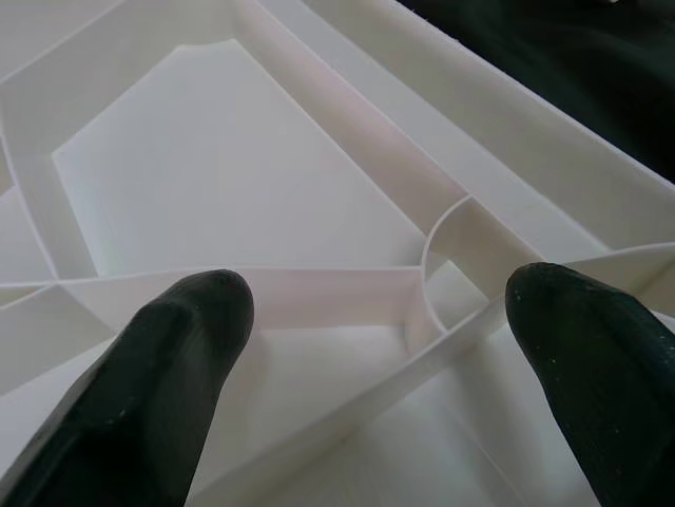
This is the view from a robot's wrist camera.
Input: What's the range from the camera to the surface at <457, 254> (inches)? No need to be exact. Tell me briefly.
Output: The surface at <457, 254> is at a depth of 6 inches.
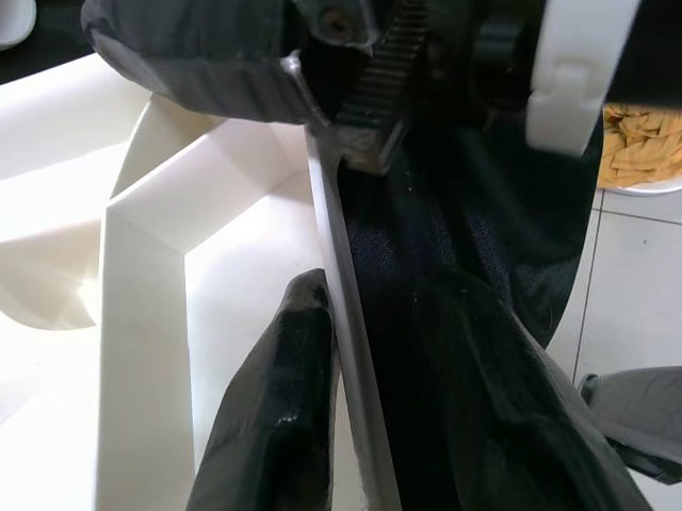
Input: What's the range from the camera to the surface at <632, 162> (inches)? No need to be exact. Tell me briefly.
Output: The surface at <632, 162> is at a depth of 31 inches.
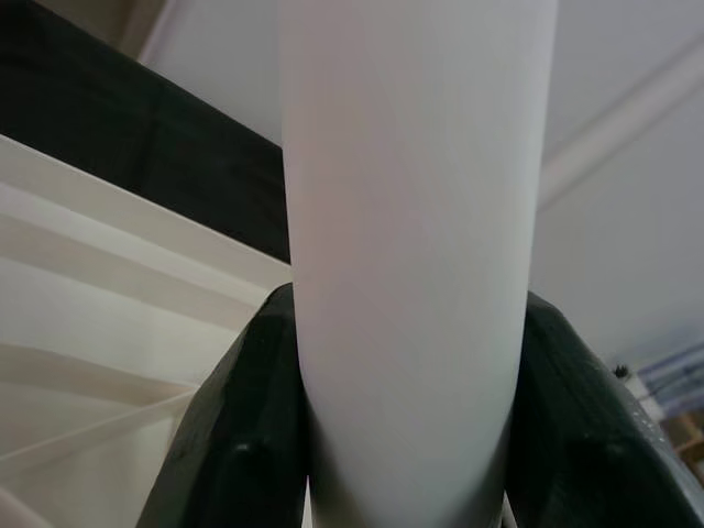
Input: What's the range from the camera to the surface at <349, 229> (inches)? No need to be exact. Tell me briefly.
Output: The surface at <349, 229> is at a depth of 2 inches.
